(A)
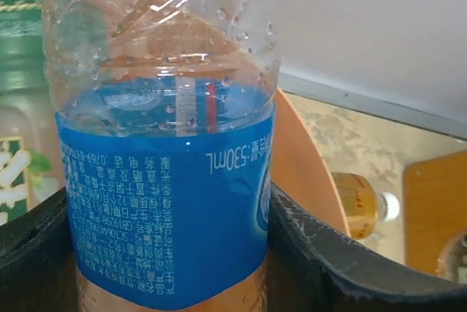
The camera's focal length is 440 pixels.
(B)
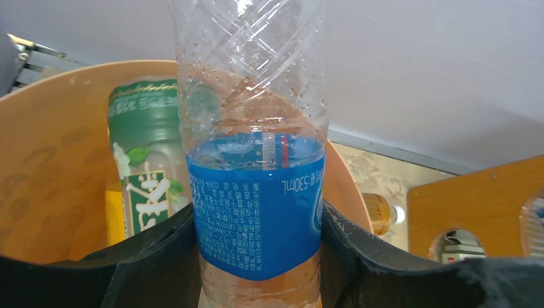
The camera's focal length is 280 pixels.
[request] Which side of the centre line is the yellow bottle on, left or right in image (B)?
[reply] right
